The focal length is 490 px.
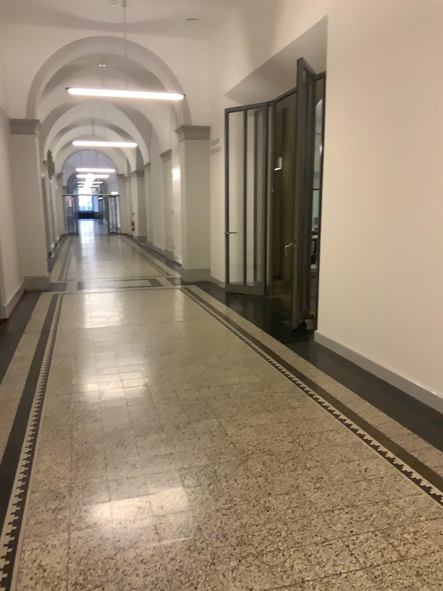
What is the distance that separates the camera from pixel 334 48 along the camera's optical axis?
4.89 m

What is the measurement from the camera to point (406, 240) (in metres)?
3.89

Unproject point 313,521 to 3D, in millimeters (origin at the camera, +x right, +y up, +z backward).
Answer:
(451, -1125, -2373)

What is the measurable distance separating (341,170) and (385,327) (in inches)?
64.2

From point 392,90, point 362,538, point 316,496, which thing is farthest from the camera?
point 392,90

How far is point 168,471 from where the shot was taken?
9.30ft

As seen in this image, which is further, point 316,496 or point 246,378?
point 246,378

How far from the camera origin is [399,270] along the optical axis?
3.99 metres

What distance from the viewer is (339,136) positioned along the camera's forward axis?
4840 millimetres

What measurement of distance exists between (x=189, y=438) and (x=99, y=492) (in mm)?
752

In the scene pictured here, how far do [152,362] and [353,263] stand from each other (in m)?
2.15

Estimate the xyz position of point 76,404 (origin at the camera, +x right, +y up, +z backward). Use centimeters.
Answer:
(-111, -88, -376)

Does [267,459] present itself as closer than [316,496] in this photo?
No

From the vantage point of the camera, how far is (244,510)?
247cm

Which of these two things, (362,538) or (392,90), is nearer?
(362,538)

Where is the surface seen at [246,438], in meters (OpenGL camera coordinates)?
(0.17, -0.98, -3.21)

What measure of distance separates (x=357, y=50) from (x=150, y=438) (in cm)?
380

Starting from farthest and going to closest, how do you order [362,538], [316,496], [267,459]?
1. [267,459]
2. [316,496]
3. [362,538]

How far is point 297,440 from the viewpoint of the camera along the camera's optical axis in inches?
125

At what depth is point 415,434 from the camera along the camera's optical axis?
324 centimetres

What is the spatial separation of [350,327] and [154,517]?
9.82ft

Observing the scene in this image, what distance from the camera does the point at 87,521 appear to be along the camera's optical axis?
2369mm

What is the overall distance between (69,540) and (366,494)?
4.95 ft
